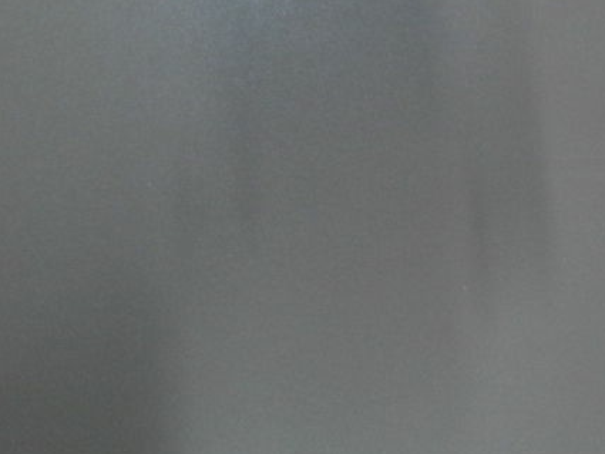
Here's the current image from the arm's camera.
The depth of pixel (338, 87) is 29.7 cm.
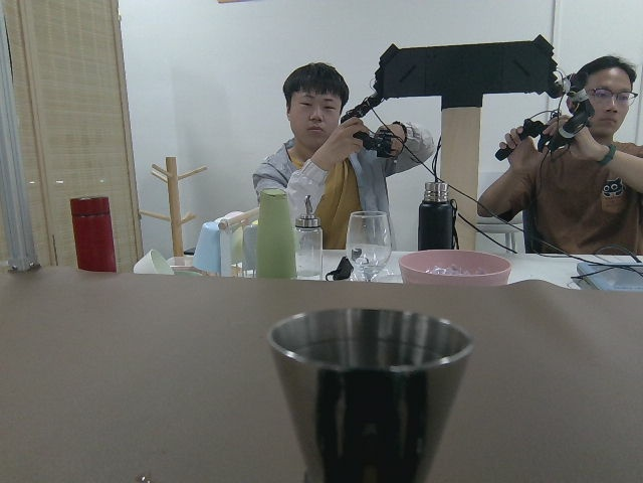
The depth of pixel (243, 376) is 42.2 cm.
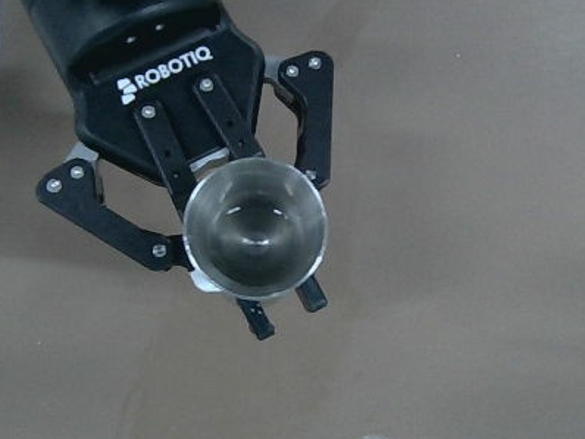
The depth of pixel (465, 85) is 49.8 cm.
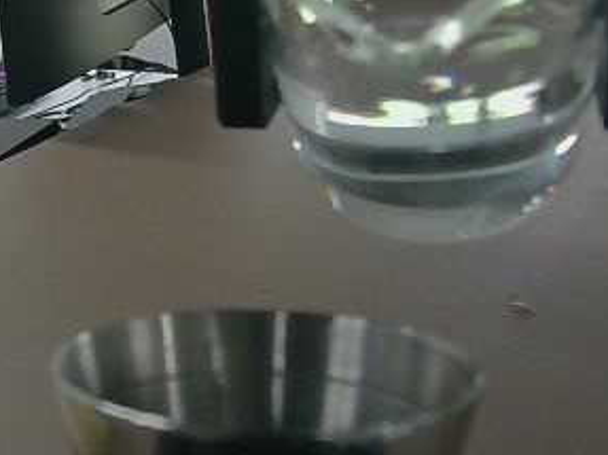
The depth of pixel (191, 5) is 112.0 cm.
